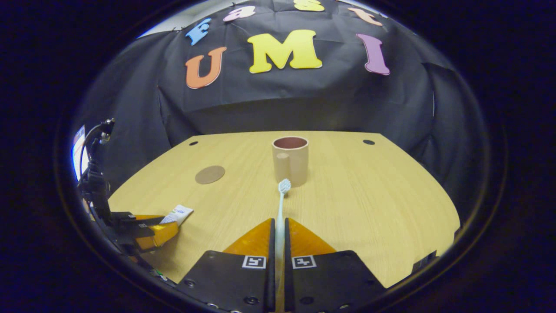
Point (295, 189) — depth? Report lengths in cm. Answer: 29.2 cm
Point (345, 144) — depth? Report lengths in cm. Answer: 46.9 cm
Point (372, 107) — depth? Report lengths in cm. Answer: 50.6 cm
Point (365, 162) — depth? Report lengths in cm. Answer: 34.8 cm
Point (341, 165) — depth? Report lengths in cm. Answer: 35.0 cm
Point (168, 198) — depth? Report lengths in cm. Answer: 27.0 cm
